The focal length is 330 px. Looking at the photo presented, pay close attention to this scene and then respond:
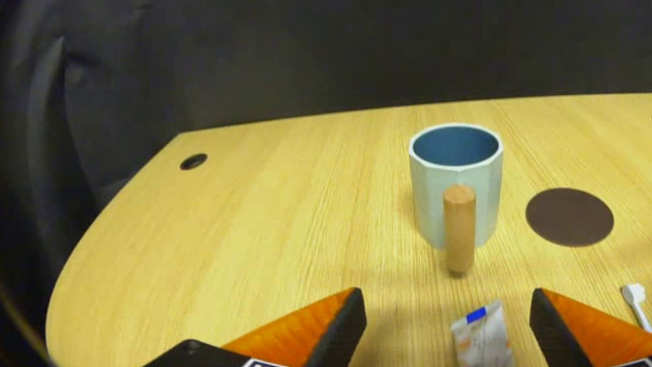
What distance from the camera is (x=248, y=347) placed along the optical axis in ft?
0.321

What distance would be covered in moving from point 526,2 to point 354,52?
1.008 ft

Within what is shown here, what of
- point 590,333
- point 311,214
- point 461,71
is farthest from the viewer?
point 461,71

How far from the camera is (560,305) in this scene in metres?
0.096

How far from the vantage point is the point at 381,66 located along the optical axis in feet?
1.698

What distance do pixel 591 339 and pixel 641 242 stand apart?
212 millimetres

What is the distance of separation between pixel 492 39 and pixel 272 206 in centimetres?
44.6

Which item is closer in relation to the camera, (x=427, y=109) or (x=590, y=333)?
(x=590, y=333)

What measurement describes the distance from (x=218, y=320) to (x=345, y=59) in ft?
1.574

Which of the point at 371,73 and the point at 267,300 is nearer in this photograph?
the point at 267,300

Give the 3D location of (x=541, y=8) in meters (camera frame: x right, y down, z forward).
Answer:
(0.323, -0.326, 0.362)

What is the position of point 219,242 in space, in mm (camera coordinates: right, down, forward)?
(-124, 74, 347)

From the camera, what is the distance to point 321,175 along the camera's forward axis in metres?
0.414

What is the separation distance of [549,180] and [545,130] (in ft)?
0.444

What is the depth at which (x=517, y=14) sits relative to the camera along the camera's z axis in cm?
38.4

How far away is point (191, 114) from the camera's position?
2.248 feet

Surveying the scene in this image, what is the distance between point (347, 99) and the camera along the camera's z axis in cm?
58.1

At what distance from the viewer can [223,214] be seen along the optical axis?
1.281 ft

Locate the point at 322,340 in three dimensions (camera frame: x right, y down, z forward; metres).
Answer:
(-0.006, 0.062, 0.103)

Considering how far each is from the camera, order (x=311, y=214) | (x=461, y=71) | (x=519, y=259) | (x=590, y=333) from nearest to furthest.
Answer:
(x=590, y=333) < (x=519, y=259) < (x=311, y=214) < (x=461, y=71)

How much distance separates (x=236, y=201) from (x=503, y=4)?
0.517 meters

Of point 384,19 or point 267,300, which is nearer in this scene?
point 267,300

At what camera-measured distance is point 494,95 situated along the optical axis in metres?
0.504
